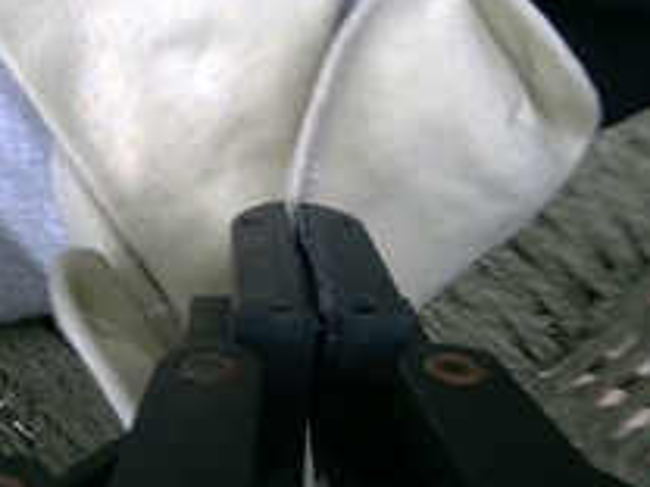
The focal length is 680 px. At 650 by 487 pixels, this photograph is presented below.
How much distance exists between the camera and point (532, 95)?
0.456 ft

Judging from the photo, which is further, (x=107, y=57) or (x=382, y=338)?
(x=107, y=57)

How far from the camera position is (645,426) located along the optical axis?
0.475ft

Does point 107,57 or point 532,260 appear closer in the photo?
point 107,57

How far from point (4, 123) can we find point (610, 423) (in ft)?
0.462

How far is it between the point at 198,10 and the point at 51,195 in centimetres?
5.1

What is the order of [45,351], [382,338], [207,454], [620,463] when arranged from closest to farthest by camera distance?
[207,454], [382,338], [620,463], [45,351]

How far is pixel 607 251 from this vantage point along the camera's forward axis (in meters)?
0.179

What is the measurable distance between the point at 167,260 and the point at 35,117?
45 millimetres

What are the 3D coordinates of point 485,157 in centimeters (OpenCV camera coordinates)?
(3.2, -1.8, 14.3)

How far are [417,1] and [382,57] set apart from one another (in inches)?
0.44

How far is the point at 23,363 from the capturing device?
6.64 inches

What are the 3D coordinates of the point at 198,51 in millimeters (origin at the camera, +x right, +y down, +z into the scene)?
(-24, -37, 126)

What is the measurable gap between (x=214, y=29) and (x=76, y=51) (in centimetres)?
2.7

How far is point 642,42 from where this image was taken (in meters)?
0.160

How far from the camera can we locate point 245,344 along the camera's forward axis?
8.0cm

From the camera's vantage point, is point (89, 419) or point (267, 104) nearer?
point (267, 104)

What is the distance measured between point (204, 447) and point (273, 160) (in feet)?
0.249

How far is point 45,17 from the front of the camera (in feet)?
0.360

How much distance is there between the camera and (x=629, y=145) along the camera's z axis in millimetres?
174

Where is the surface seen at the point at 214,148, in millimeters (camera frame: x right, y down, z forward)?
(-22, -19, 132)

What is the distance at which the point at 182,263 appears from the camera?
0.121 metres

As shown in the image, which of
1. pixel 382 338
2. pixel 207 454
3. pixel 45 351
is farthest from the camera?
pixel 45 351
